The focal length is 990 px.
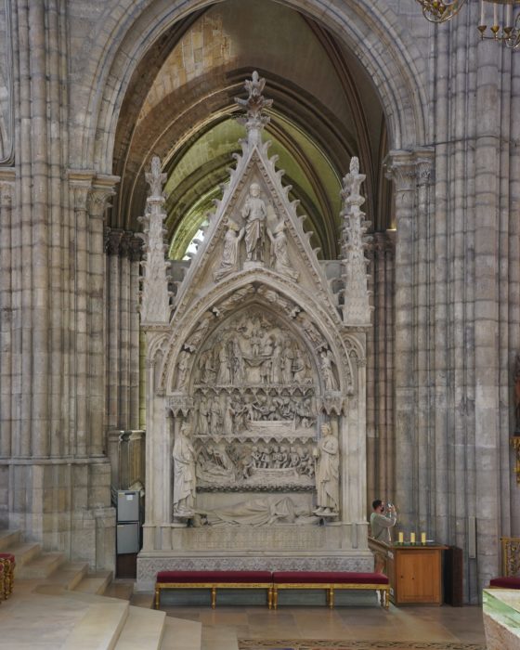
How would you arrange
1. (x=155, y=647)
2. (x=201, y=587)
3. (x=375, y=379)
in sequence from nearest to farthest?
1. (x=155, y=647)
2. (x=201, y=587)
3. (x=375, y=379)

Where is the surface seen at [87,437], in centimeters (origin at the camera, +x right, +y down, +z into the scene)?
(-227, 149, 1305)

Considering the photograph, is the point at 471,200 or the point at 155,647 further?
the point at 471,200

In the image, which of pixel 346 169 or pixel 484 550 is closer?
pixel 484 550

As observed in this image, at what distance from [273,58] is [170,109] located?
238cm

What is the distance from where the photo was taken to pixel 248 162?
41.9ft

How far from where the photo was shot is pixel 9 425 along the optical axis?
1273 cm

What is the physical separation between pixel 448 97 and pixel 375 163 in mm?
7100

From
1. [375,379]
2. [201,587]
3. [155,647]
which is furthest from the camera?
[375,379]

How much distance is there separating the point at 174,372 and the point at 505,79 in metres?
5.77

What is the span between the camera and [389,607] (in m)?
11.9

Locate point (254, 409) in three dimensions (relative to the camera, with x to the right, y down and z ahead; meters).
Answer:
(-0.07, 1.12, 13.14)

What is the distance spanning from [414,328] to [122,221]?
874 cm

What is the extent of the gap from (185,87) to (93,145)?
797 centimetres

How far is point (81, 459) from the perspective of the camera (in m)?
12.9

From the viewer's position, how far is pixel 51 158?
1288 centimetres

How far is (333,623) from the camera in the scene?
432 inches

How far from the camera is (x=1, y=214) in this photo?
12.9 metres

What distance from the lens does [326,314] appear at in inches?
503

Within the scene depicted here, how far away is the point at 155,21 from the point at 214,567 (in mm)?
7315

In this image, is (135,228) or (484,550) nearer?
(484,550)

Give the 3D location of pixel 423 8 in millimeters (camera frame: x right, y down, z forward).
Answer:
(1527, -2946, 9211)

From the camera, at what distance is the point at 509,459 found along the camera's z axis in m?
12.6
